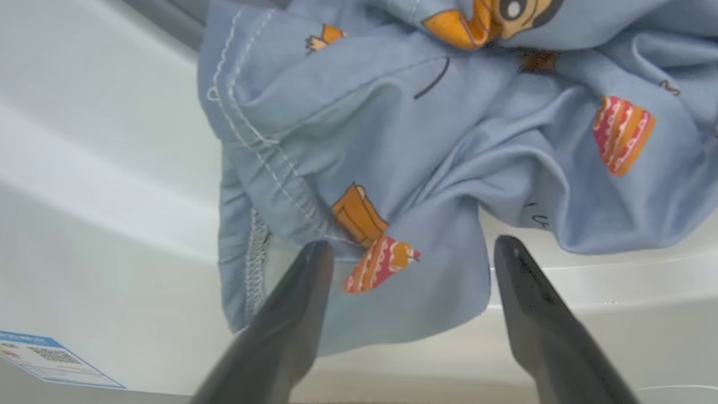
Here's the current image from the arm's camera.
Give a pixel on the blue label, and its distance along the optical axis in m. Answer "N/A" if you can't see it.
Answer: (36,354), 0.302 meters
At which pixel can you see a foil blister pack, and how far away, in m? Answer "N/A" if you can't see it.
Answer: N/A
